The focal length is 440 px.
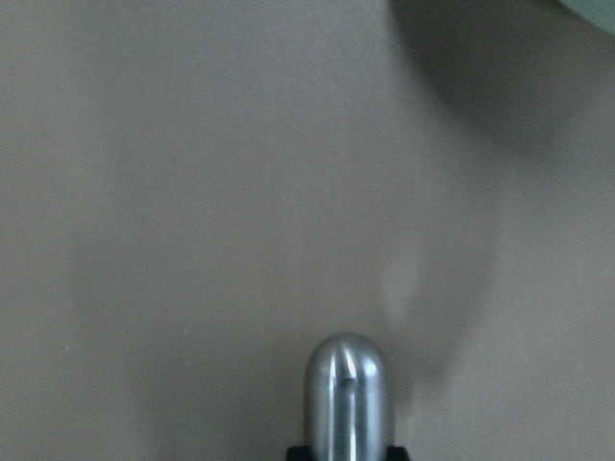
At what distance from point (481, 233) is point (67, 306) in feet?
0.455

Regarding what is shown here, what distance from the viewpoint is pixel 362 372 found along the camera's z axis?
138 millimetres

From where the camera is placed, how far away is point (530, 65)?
0.137 m

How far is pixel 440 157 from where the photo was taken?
0.463ft

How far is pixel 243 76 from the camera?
0.136 metres

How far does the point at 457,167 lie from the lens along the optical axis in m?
0.142

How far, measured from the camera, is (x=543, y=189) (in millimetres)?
143

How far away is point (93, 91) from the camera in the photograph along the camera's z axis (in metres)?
0.136

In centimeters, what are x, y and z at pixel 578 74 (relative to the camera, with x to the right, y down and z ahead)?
(8.4, -4.8, 13.7)

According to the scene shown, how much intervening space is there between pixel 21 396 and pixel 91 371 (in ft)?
0.088

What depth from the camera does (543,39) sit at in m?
0.136

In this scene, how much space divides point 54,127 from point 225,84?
0.180 feet

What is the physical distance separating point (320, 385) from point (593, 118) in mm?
120

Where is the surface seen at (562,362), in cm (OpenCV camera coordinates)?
(8.8, 4.6, 15.4)

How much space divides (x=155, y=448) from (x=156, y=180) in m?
0.094

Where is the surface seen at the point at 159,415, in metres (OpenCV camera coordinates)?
(-0.052, 0.065, 0.154)

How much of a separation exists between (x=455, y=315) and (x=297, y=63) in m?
0.097

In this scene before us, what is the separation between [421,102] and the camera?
0.453ft
